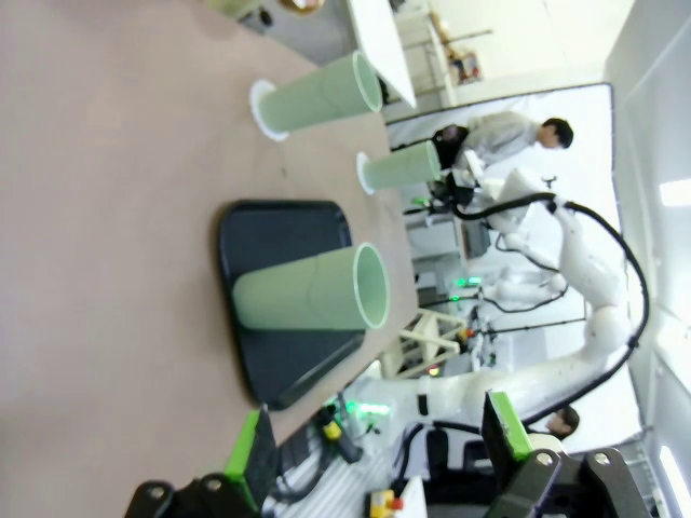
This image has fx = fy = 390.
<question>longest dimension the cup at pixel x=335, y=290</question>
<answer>17.2 centimeters.</answer>
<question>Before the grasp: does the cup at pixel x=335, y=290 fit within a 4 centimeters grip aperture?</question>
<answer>Nope.</answer>
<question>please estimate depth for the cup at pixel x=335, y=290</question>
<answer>36.5 centimeters.</answer>
